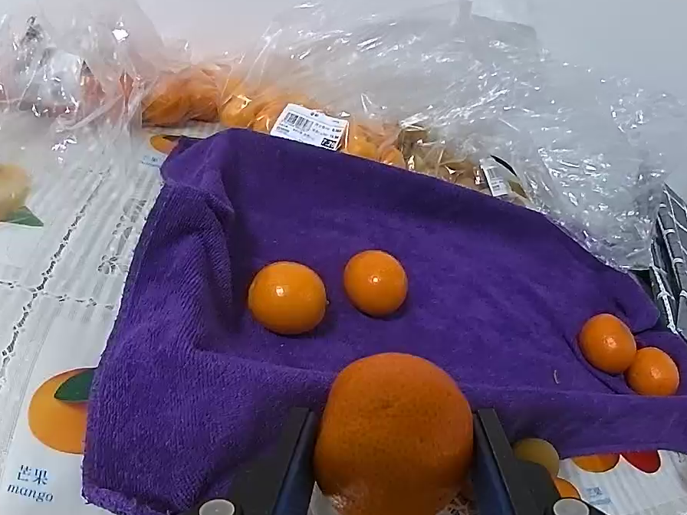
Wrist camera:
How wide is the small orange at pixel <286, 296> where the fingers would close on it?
approx. 3.4 centimeters
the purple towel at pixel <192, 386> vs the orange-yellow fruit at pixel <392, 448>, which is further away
the purple towel
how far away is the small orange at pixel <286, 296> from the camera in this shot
approx. 19.7 centimeters
